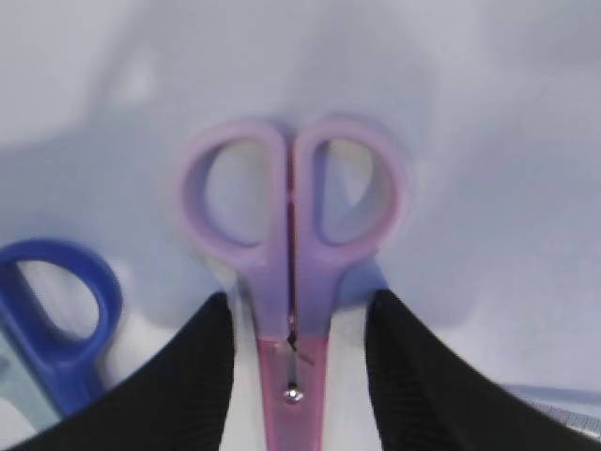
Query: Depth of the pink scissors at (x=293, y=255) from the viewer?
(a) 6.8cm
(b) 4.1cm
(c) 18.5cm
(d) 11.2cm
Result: d
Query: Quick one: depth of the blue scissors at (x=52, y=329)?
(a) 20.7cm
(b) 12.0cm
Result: b
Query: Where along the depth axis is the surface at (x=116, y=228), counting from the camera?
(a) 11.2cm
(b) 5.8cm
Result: a
